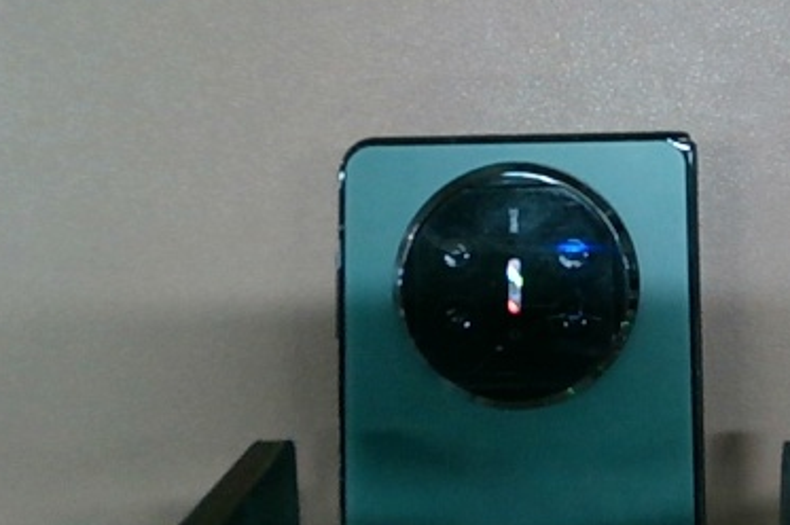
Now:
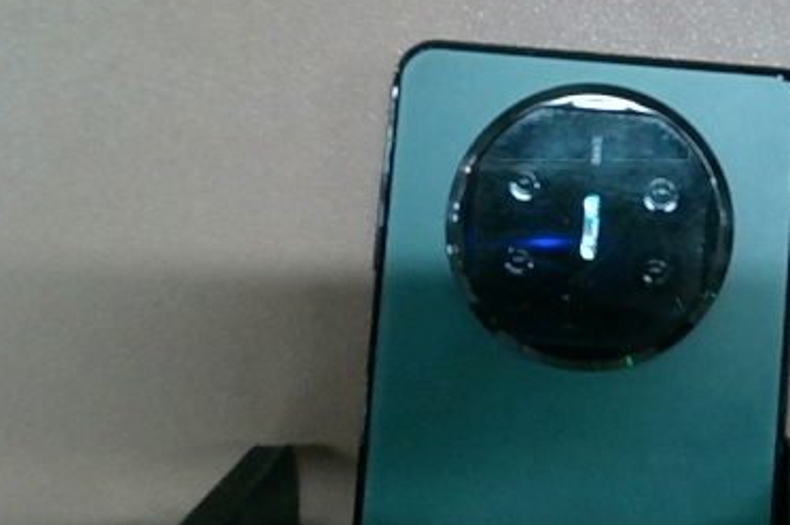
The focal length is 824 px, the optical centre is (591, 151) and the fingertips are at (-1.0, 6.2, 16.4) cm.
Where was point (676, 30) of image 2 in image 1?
[581, 104]
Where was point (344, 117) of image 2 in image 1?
[302, 208]
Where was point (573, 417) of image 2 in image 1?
[516, 448]
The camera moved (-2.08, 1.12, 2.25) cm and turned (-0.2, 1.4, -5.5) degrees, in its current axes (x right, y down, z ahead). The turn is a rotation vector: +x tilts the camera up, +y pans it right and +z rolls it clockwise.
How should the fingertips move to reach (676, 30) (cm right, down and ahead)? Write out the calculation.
Match in image 1: (581, 104)
Lens distortion: small
Corrected for the turn = (581, 104) rotated by (0.2, -1.4, 5.5) degrees = (566, 99)
Parallax in x = 566 - 676 = -110 px
Pixels from centre = 566 - 591 = -25 px
Depth = (focal length * move right - pixels from centre * move ahead) / parallax = (824 * (-2.08) - (-25) * 2.25) / (-110) = (-1713.92 - (-56.25)) / (-110) = -1657.67 / (-110) = 15.1 cm
Right of the camera = (x - centre x) * depth / focal length = (676 - 591) * 15.1 / 824 = 1.6 cm
Down from the camera = (y - centre y) * depth / focal length = (30 - 151) * 15.1 / 824 = -2.2 cm
Offset = (right, down, depth) - fingertips = (1.6, -2.2, 15.1) - (-1.0, 6.2, 16.4) = (2.6, -8.4, -1.3) cm
Is that point where the fingertips would close? no
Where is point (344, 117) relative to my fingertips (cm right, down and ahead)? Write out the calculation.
Match in image 1: (302, 208)
Lens distortion: small
Corrected for the turn = (302, 208) rotated by (0.2, -1.4, 5.5) degrees = (275, 176)
Parallax in x = 275 - 344 = -69 px
Pixels from centre = 275 - 591 = -316 px
Depth = (focal length * move right - pixels from centre * move ahead) / parallax = (824 * (-2.08) - (-316) * 2.25) / (-69) = (-1713.92 - (-711)) / (-69) = -1002.92 / (-69) = 14.5 cm
Right of the camera = (x - centre x) * depth / focal length = (344 - 591) * 14.5 / 824 = -4.3 cm
Down from the camera = (y - centre y) * depth / focal length = (117 - 151) * 14.5 / 824 = -0.6 cm
Offset = (right, down, depth) - fingertips = (-4.3, -0.6, 14.5) - (-1.0, 6.2, 16.4) = (-3.3, -6.8, -1.9) cm
Is that point where the fingertips would close? no
